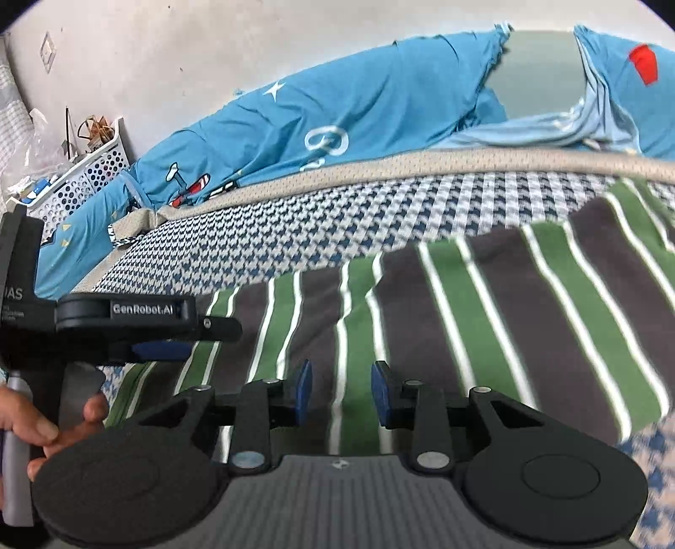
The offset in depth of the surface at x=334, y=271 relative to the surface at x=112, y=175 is -42 cm.
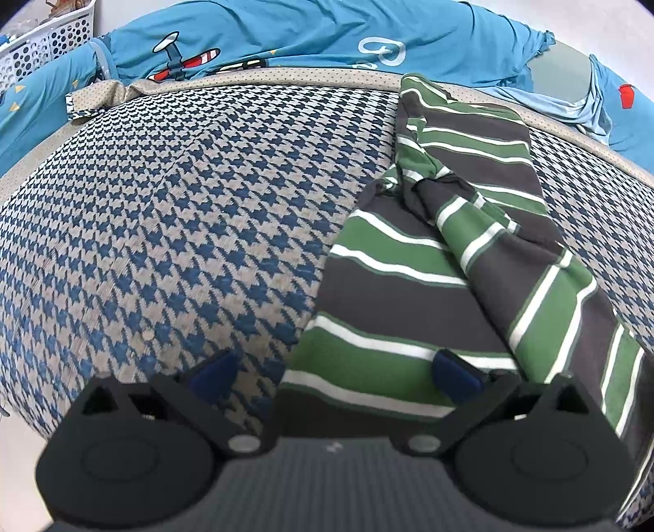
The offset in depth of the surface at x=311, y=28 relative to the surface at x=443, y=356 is 22 cm.
